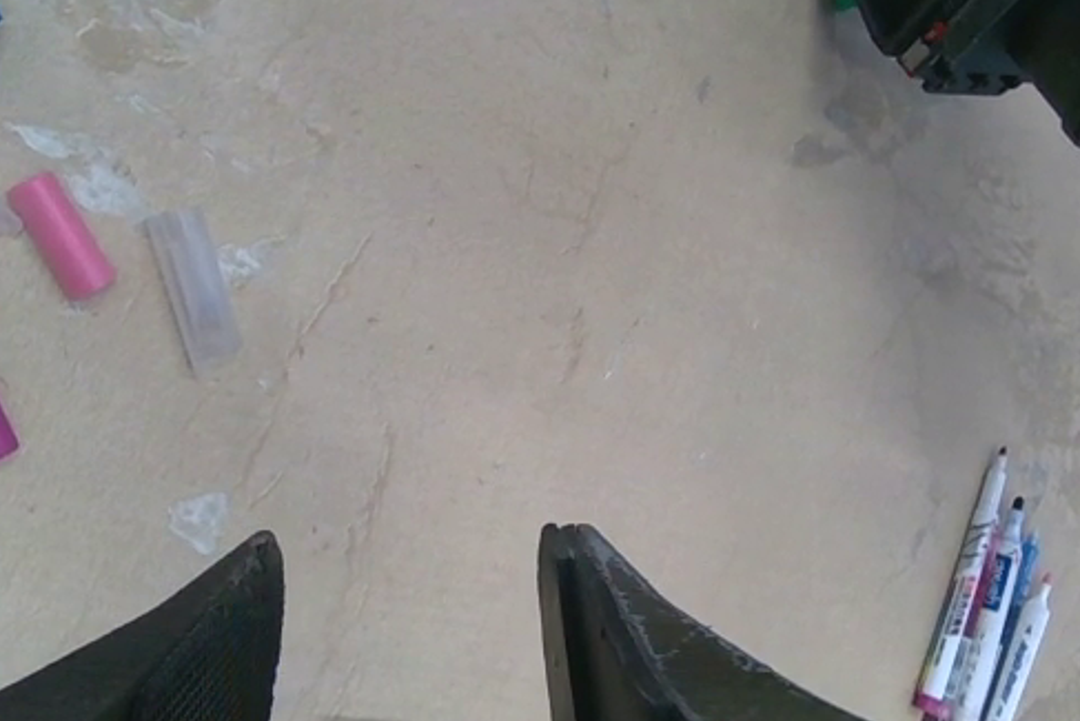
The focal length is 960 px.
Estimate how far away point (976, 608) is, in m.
0.454
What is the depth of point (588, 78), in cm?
32.2
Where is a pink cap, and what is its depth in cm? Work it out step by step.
Pixel: (54, 227)
Endpoints: (27, 181), (97, 294)
Size in the image = sqrt((97 - 27)^2 + (294 - 181)^2) = 133 px
Real size ≈ 3.1 cm
Depth = focal length * real size / size in the image = 960 * 3.1 / 133 = 22.4 cm
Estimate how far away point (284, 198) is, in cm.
26.8
